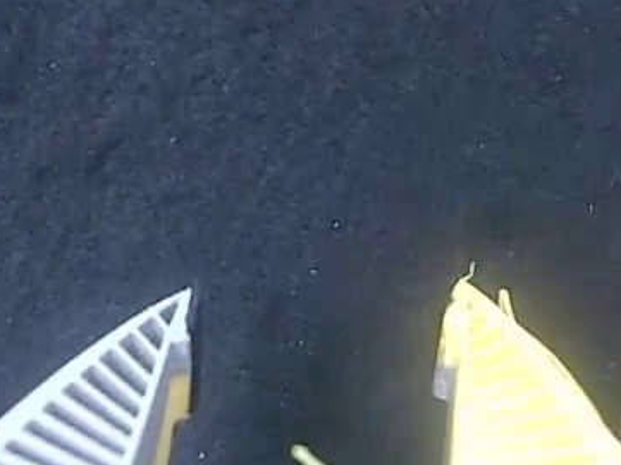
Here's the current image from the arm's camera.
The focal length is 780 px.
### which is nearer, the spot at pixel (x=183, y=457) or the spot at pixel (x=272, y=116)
the spot at pixel (x=183, y=457)

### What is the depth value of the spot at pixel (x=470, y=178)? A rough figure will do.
19 cm

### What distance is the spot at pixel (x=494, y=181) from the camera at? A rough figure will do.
19 cm

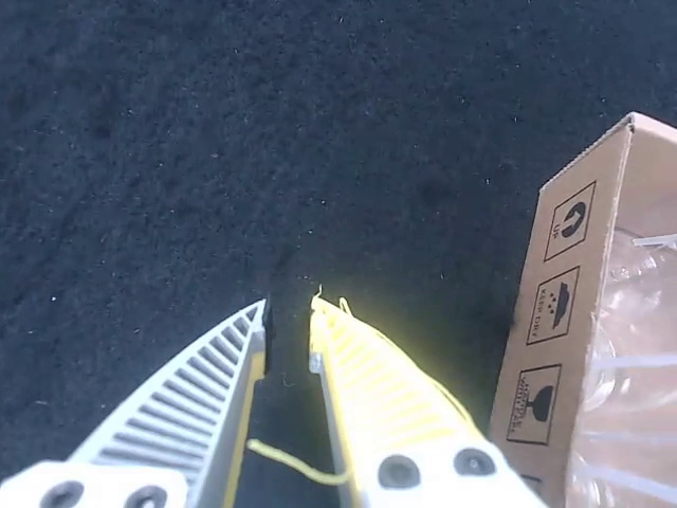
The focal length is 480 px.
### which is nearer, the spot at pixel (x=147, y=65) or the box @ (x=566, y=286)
the box @ (x=566, y=286)

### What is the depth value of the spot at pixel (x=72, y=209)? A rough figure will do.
17 cm

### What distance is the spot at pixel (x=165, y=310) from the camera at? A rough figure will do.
16 cm

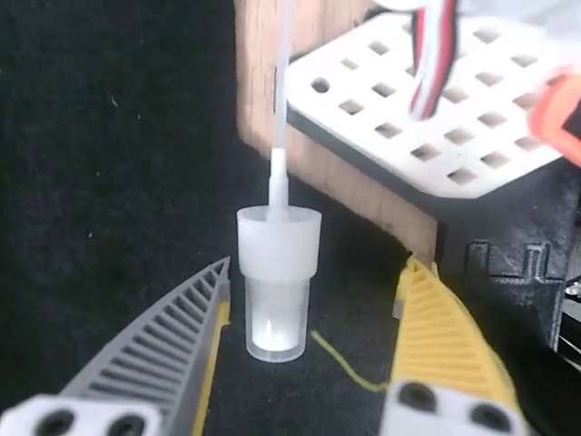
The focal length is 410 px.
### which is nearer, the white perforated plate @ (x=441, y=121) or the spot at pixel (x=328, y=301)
the white perforated plate @ (x=441, y=121)

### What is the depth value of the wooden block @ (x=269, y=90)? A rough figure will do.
13 cm

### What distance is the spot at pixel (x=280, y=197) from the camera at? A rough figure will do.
12 cm

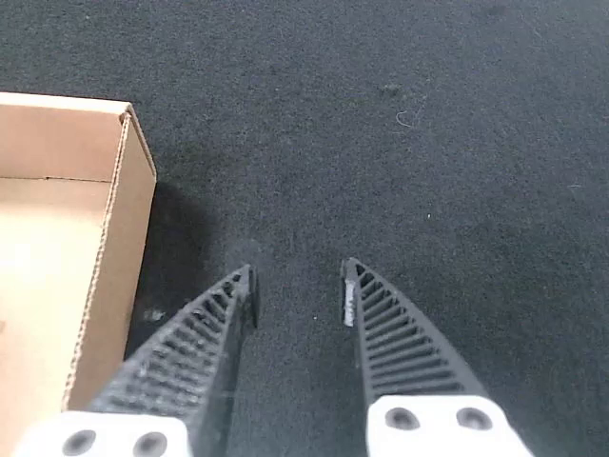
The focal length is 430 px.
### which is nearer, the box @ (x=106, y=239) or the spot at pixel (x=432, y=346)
the spot at pixel (x=432, y=346)

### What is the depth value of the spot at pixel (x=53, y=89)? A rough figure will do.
23 cm

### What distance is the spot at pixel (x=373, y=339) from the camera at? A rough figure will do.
10 cm

